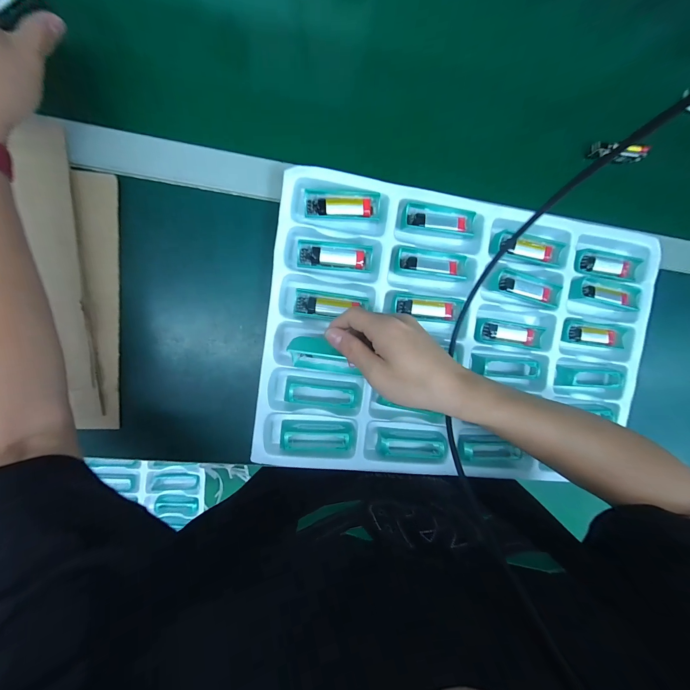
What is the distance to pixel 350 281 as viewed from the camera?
0.333m

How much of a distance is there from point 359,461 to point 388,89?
0.920 meters

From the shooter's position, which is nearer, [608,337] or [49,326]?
[49,326]

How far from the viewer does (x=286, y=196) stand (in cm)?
30.7

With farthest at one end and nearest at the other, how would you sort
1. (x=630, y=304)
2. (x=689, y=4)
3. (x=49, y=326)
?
(x=689, y=4) → (x=630, y=304) → (x=49, y=326)

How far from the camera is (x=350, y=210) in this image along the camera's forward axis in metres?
0.323

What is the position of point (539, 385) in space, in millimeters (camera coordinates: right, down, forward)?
(238, 50, 369)

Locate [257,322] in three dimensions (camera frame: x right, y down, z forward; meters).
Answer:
(-0.098, -0.025, 0.337)

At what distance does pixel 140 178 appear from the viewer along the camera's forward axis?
1.012ft

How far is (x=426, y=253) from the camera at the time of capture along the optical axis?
1.103 ft

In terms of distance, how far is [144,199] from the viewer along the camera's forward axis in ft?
1.025

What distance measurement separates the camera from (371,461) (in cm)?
35.0

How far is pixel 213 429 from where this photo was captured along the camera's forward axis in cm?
33.9

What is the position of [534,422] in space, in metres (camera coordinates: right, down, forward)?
(0.166, 0.068, 0.266)

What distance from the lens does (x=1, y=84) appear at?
0.219 meters

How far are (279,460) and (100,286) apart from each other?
25.9 cm

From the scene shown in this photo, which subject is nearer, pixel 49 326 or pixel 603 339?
pixel 49 326

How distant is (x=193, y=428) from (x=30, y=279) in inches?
7.56

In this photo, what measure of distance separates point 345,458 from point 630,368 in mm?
369

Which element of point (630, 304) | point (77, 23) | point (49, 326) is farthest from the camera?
point (77, 23)

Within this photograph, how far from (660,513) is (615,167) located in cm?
66.7

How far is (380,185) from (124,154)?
0.865 feet

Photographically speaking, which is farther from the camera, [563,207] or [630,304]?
[563,207]
